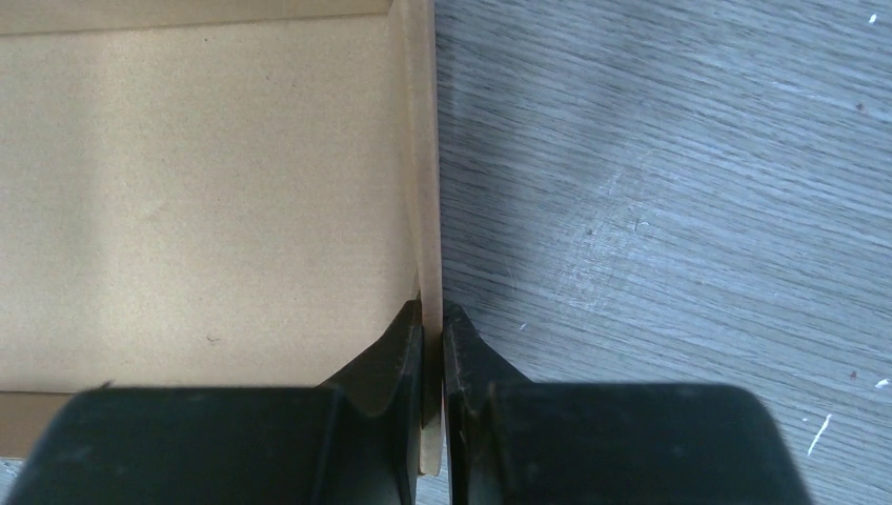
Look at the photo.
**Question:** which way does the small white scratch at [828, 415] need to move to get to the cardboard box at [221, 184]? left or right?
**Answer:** Left

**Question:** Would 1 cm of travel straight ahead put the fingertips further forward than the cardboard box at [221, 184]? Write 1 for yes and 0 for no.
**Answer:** 0

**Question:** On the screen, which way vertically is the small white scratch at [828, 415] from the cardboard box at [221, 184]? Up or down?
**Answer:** Down

